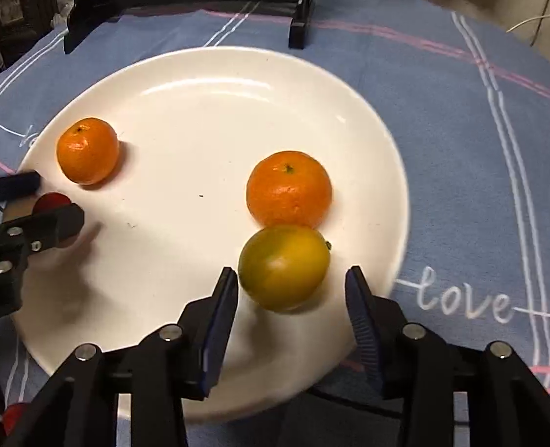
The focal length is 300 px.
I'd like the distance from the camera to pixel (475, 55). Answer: 10.3 inches
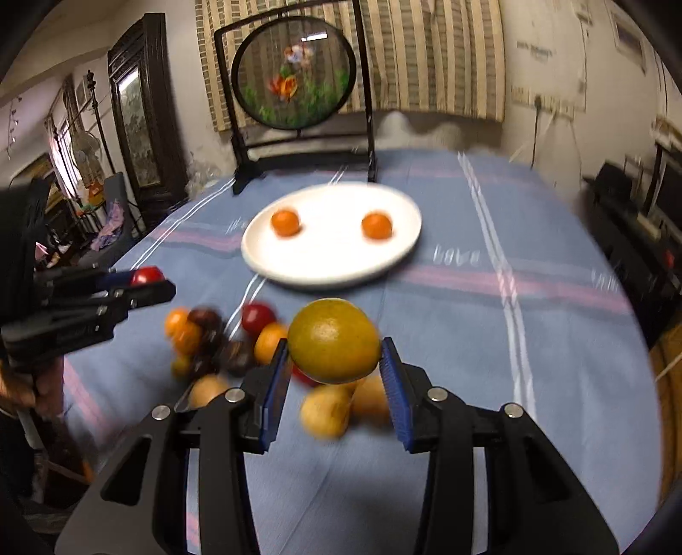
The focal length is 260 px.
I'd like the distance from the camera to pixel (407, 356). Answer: 8.9 inches
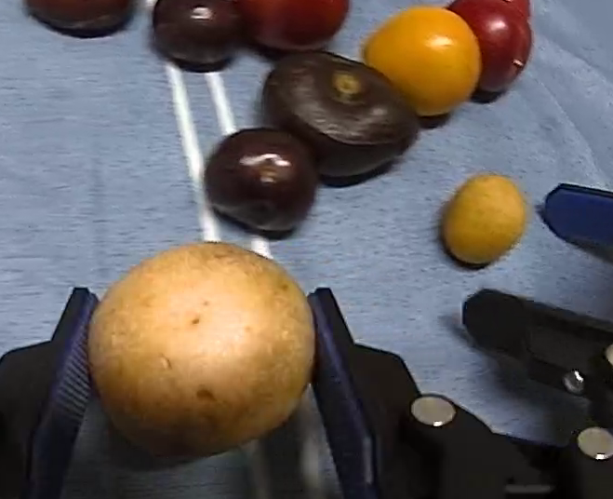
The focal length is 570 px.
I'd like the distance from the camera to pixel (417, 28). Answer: 6.9 inches
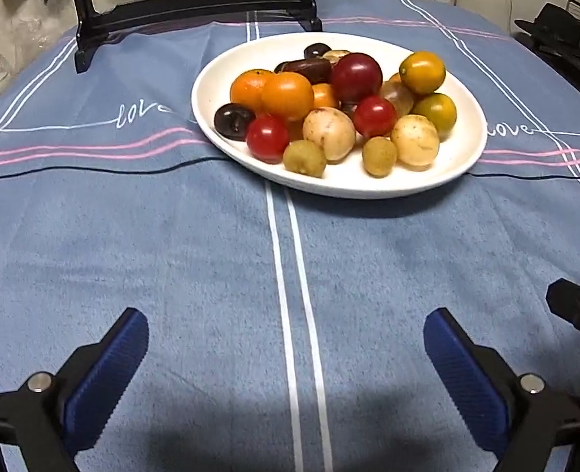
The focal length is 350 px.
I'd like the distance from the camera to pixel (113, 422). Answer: 5.5 inches
